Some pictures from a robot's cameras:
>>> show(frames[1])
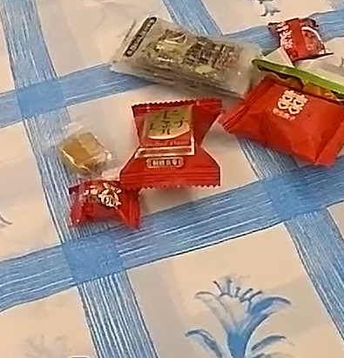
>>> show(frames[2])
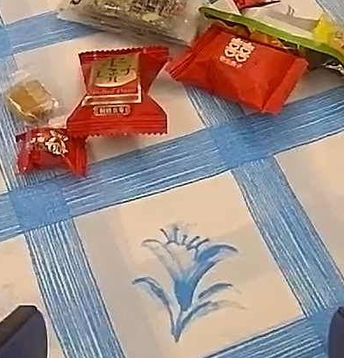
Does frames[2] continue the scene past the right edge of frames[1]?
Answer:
Yes.
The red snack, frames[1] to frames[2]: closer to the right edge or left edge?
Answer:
Left edge.
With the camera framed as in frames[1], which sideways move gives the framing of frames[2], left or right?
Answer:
Right.
